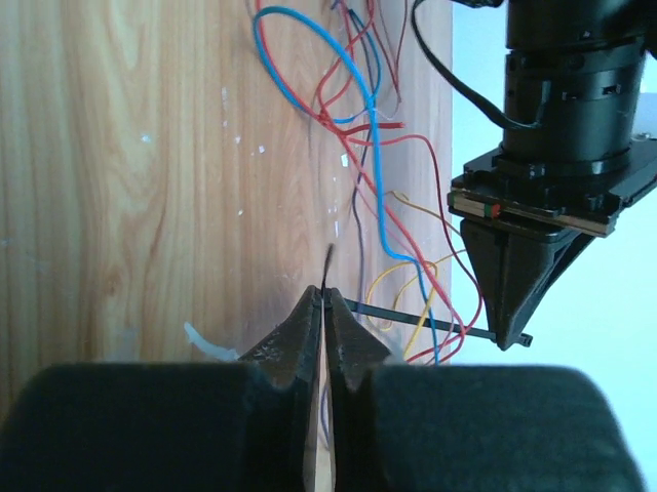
### Check if the spot at pixel (316, 27) is closer to camera than the spot at pixel (361, 228). Return a boolean.
True

### Could you estimate how far the spot at pixel (419, 175) is from the camera?
0.418 metres.

### Determine whether the spot at pixel (111, 226) or the spot at pixel (539, 186) is closer to the camera.
I'd say the spot at pixel (111, 226).

### From the camera's viewpoint, is the spot at pixel (214, 290) closer in than the spot at pixel (508, 357)? Return a boolean.
True

### Compute the norm of the vector from the spot at pixel (214, 290) to the spot at pixel (111, 226).
Close to 0.041 metres.

### What's the as-the-crow-flies distance from the spot at pixel (361, 228) to the spot at pixel (419, 175)?
Approximately 0.189 metres.

